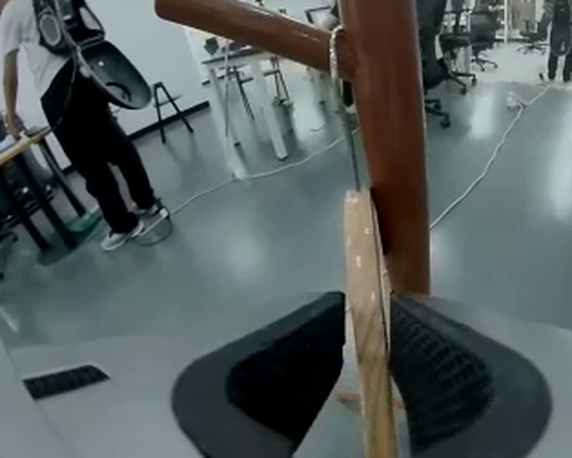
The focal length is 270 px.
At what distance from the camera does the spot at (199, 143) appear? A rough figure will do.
Approx. 2.8 meters.
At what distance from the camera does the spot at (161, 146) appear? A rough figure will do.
Approx. 3.1 meters.
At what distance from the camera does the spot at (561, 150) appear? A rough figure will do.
Approx. 1.1 meters.
